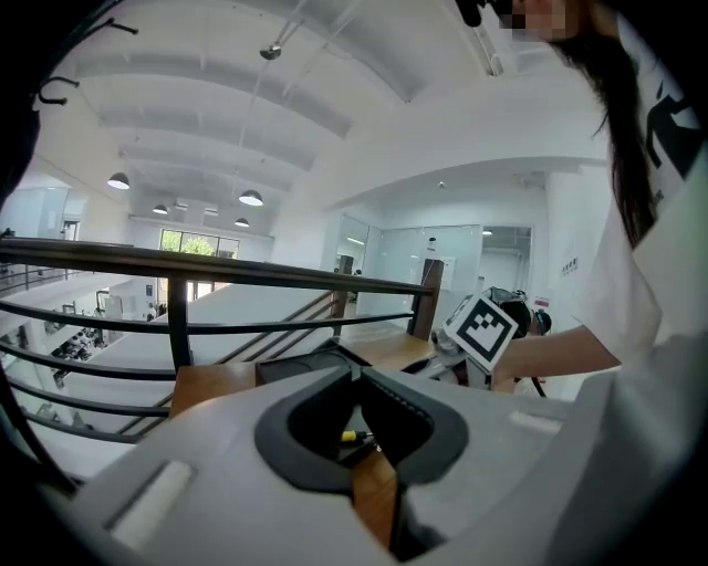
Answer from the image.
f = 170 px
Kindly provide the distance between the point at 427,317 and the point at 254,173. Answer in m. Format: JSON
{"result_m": 4.985}
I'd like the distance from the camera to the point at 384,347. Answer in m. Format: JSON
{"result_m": 0.728}
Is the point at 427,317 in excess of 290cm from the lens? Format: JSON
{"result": false}
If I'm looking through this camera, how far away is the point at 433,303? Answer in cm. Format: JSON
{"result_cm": 142.6}
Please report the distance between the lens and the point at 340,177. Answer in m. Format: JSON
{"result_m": 2.512}
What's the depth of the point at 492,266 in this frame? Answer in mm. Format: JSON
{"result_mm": 3143}
